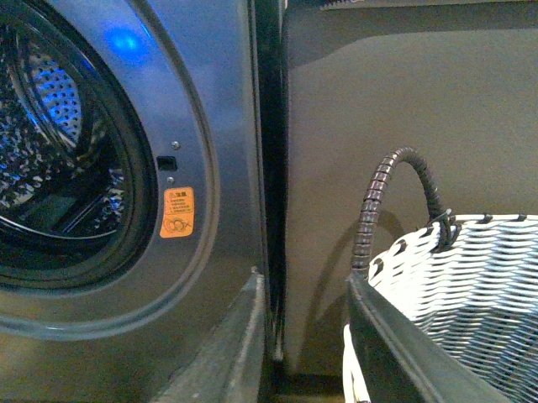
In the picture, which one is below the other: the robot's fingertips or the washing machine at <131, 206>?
The robot's fingertips.
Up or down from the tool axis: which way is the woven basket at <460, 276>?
Down.
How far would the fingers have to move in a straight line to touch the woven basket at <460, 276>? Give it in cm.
About 29.3 centimetres.
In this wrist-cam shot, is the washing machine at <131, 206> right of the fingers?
No.
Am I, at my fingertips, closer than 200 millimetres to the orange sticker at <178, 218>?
No.
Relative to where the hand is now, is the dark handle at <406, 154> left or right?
Right.
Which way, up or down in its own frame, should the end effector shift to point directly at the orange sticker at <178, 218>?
Down.
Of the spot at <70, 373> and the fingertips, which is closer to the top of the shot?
The fingertips.
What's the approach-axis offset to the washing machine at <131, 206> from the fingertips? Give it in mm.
About 228 millimetres.
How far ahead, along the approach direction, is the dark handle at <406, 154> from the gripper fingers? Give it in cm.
About 14.0 centimetres.
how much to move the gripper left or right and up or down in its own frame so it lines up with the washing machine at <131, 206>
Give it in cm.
15.4 centimetres to the left, then 10.7 centimetres down.
